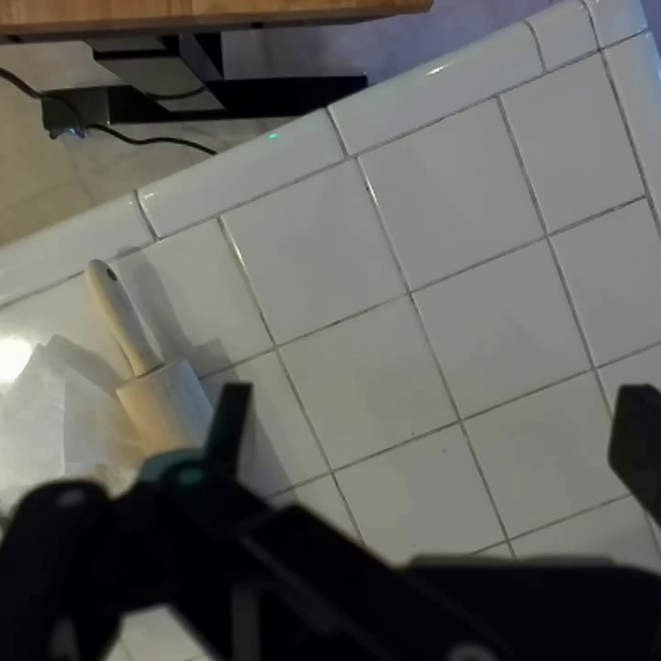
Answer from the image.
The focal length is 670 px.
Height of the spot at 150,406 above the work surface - 5.6 cm
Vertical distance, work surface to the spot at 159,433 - 5.8 cm
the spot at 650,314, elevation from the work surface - 0.0 cm
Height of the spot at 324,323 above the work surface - 0.0 cm
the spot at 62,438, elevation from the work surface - 6.6 cm
